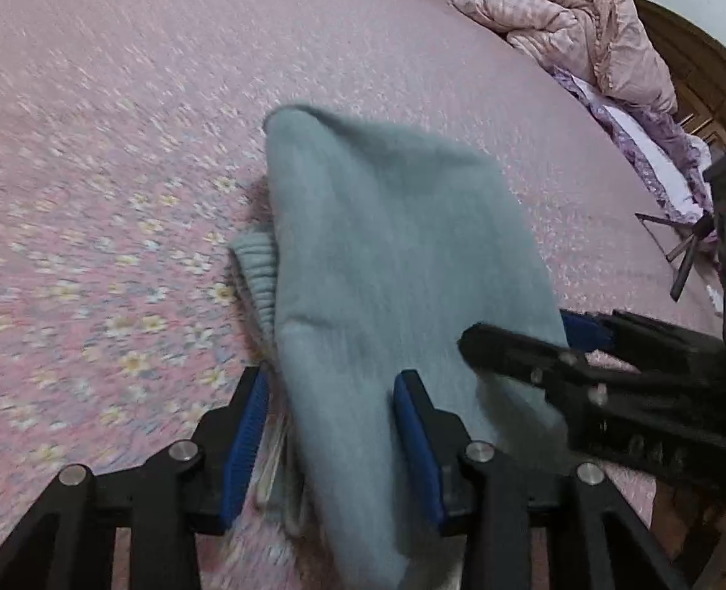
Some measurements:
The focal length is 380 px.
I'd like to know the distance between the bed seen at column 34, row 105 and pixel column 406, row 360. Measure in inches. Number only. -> 10.5
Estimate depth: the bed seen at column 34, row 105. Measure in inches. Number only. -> 6.0
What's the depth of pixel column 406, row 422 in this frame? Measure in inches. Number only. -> 4.2
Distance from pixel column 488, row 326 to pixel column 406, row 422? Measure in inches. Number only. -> 2.7
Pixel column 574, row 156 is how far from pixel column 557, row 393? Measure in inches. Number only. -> 18.9
